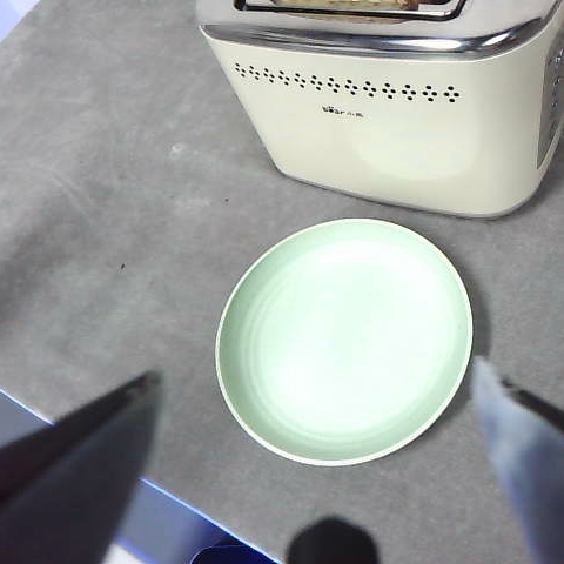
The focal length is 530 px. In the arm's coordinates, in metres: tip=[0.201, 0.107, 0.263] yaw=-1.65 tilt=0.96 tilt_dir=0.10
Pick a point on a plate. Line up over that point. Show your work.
Plate: at (344, 337)
Where the gripper would land: (417, 530)
Offset right in the picture ≈ -0.044 m
Offset up in the picture ≈ 0.138 m
Picture right, in the arm's axes = (cos(yaw), sin(yaw)) = (cos(-1.65), sin(-1.65)) = (-0.079, -0.997)
Picture up, in the arm's axes = (-sin(yaw), cos(yaw)) = (0.997, -0.079)
Move = offset right × picture right + offset up × picture up = -0.044 × (-0.079, -0.997) + 0.138 × (0.997, -0.079) = (0.141, 0.033) m
New position = tip + move = (0.201, 0.107) + (0.141, 0.033) = (0.342, 0.140) m
Distance to move = √(0.141² + 0.033²) = 0.145 m
Lined up before the move (within 0.02 m)? 0.145 ≥ 0.02, so no
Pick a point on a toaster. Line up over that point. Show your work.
Toaster: at (425, 105)
Where the gripper would land: (417, 530)
Offset right in the picture ≈ 0.038 m
Offset up in the picture ≈ 0.223 m
Picture right, in the arm's axes = (cos(yaw), sin(yaw)) = (cos(-1.65), sin(-1.65)) = (-0.079, -0.997)
Picture up, in the arm's axes = (-sin(yaw), cos(yaw)) = (0.997, -0.079)
Move = offset right × picture right + offset up × picture up = 0.038 × (-0.079, -0.997) + 0.223 × (0.997, -0.079) = (0.219, -0.056) m
New position = tip + move = (0.201, 0.107) + (0.219, -0.056) = (0.420, 0.051) m
Distance to move = √(0.219² + (-0.056)²) = 0.226 m
Lined up before the move (within 0.02 m)? 0.226 ≥ 0.02, so no
